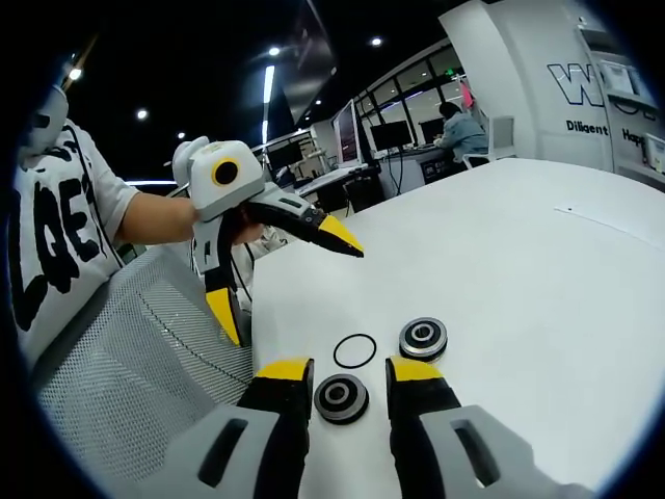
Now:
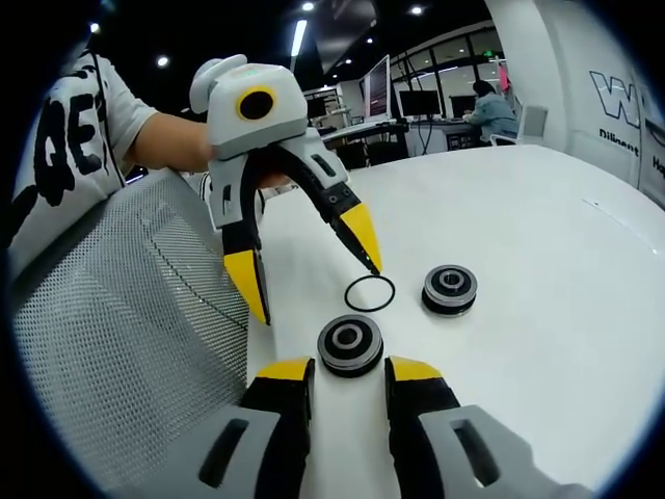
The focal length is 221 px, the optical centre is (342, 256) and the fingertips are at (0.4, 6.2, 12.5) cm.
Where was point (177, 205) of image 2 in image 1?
[172, 279]
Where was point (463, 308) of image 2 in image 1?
[438, 353]
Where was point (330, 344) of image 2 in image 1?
[324, 400]
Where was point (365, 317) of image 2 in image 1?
[350, 375]
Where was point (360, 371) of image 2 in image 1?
[350, 419]
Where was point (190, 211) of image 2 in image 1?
[184, 283]
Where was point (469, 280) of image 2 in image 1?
[438, 329]
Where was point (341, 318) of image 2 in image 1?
[331, 378]
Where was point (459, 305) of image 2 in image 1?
[433, 353]
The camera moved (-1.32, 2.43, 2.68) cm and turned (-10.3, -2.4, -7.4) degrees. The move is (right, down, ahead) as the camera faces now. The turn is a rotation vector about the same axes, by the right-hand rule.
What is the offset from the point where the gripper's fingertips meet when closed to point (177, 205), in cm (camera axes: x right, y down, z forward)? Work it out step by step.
Match in image 1: (172, 279)
Lens distortion: too large to triangulate
Depth ~ 20.7 cm
Right of the camera ~ -20.2 cm
Down from the camera ~ -6.2 cm
From the fingertips = (right, down, depth) - fingertips = (-20.2, -6.2, 20.7) - (0.4, 6.2, 12.5) = (-20.6, -12.4, 8.2) cm
Would closing now pinch that exact spot? no
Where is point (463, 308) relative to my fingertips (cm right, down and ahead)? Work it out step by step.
Match in image 1: (438, 353)
Lens distortion: too large to triangulate
Depth ~ 14.2 cm
Right of the camera ~ 8.9 cm
Down from the camera ~ 3.8 cm
From the fingertips = (right, down, depth) - fingertips = (8.9, 3.8, 14.2) - (0.4, 6.2, 12.5) = (8.5, -2.4, 1.7) cm
Would closing now pinch that exact spot? no
